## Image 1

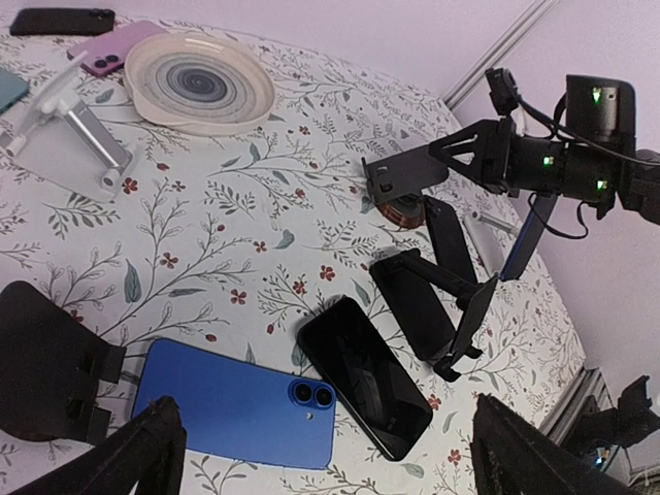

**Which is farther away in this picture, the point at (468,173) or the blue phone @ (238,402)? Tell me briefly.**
The point at (468,173) is more distant.

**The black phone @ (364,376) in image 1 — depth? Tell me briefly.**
Around 282 mm.

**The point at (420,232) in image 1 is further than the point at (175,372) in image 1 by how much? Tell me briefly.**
Around 233 mm, I think.

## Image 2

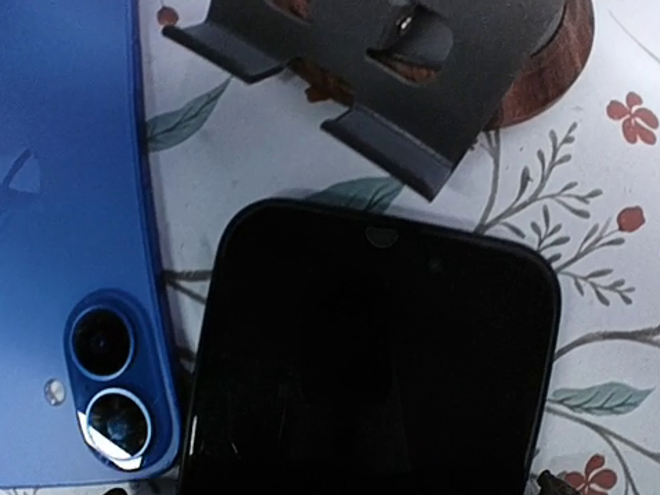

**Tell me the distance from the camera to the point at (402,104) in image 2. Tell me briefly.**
That's 91 mm.

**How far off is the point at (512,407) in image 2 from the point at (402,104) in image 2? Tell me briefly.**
My estimate is 65 mm.

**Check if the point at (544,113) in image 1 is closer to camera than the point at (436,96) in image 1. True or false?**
true

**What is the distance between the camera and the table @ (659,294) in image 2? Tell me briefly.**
Somewhere near 99 mm.

